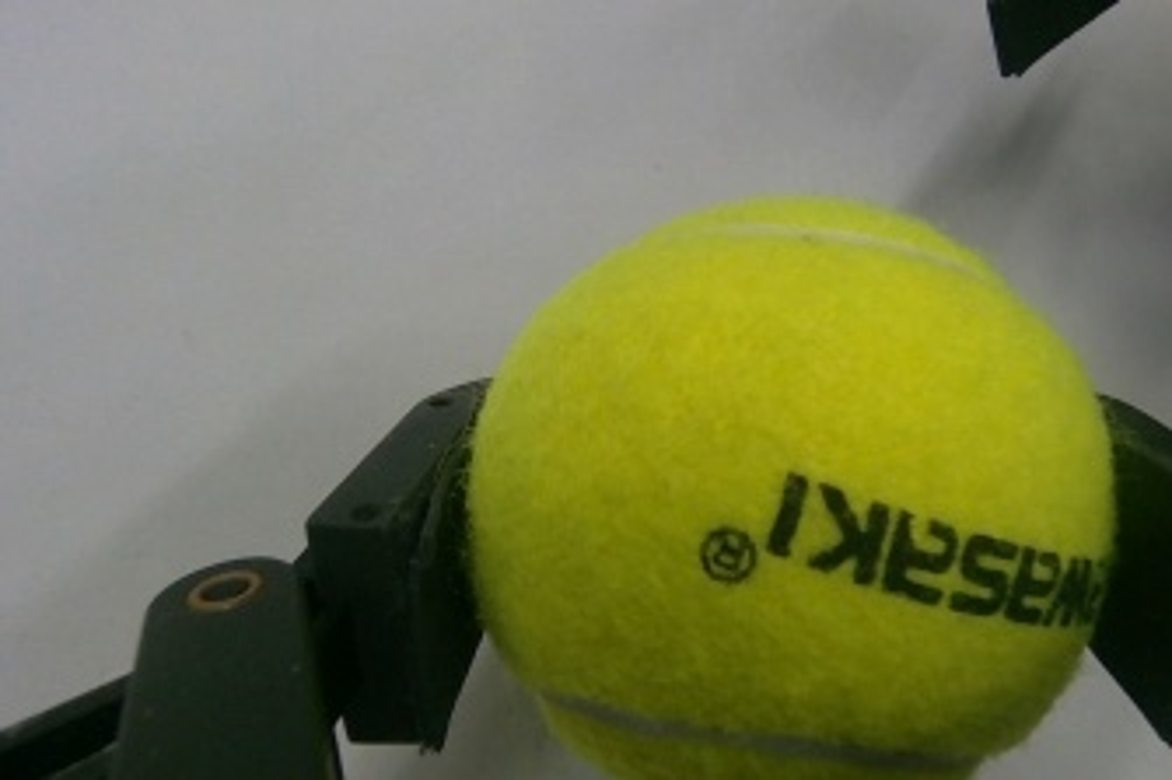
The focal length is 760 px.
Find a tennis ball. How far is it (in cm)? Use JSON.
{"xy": [792, 470], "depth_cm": 4.6}
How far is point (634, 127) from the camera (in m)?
0.184
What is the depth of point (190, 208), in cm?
14.5
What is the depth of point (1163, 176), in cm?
23.4
